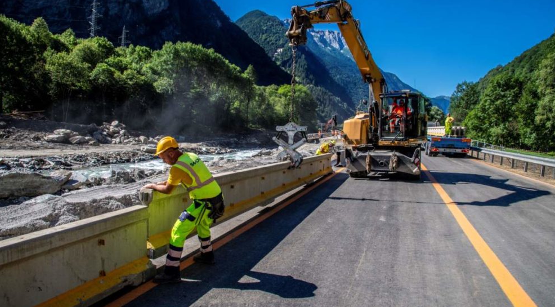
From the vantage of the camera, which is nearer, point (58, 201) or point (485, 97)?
point (58, 201)

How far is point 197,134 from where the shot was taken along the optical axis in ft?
183

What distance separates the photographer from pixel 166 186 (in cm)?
419

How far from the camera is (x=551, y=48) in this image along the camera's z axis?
152 feet

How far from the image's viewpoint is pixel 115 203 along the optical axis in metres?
7.25

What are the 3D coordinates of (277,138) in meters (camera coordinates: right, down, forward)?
(-0.01, -0.38, 9.41)

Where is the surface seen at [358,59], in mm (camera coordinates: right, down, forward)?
(3142, -3636, 14034)

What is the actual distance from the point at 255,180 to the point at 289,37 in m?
5.01

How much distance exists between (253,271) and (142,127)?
48.1 m

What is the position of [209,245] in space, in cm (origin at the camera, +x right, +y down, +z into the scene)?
(-84, 113, 445)

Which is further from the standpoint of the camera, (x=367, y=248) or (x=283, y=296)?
(x=367, y=248)

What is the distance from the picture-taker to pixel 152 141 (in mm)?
37406

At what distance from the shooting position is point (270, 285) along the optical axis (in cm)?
391

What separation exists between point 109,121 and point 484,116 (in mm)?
52545

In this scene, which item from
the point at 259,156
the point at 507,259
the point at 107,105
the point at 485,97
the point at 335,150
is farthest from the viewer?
the point at 485,97

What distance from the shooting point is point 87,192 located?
1056 cm

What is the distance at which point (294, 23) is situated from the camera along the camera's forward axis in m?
10.6

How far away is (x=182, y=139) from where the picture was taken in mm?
47062

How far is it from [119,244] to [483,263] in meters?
4.38

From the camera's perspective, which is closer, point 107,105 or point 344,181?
point 344,181

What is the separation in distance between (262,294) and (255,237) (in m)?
1.94

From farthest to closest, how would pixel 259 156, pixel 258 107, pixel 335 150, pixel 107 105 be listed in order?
pixel 258 107, pixel 107 105, pixel 259 156, pixel 335 150

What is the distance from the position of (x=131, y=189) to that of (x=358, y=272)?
830 cm
